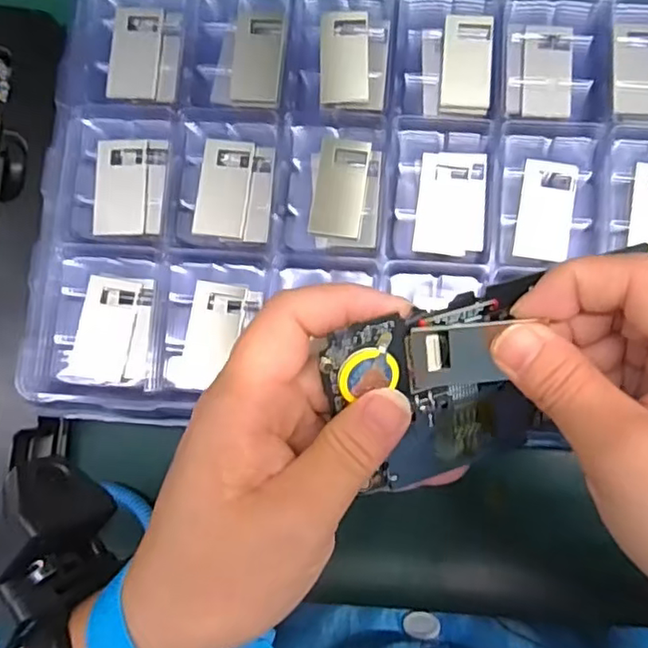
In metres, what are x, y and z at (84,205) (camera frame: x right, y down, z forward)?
(-0.104, -0.052, 0.288)

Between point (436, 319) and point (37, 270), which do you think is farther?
point (37, 270)

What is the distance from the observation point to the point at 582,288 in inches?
6.85

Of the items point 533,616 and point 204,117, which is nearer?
point 204,117

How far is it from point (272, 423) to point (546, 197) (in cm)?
16.2

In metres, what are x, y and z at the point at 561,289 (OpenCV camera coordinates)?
(0.072, -0.010, 0.177)

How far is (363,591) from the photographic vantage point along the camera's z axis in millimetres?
344

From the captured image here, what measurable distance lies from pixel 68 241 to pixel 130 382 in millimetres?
68

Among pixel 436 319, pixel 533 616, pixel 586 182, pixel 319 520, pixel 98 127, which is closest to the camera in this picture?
pixel 319 520

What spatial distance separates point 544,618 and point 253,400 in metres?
0.250

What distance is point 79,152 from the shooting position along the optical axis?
11.38 inches

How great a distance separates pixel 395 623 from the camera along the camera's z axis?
1.052 feet

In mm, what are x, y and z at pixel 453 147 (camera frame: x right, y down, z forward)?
(61, -80, 279)

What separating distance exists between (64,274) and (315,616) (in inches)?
8.27

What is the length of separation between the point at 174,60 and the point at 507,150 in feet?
0.515

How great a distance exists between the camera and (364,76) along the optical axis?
28.3 cm

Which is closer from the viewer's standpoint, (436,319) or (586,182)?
(436,319)

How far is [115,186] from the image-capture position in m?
0.287

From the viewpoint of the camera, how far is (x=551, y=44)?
0.899ft

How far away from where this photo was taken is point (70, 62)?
0.292 metres

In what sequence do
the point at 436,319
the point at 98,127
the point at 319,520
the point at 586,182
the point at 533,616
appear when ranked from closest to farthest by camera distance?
the point at 319,520
the point at 436,319
the point at 586,182
the point at 98,127
the point at 533,616

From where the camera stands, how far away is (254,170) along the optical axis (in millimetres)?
282

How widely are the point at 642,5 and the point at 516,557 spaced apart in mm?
289
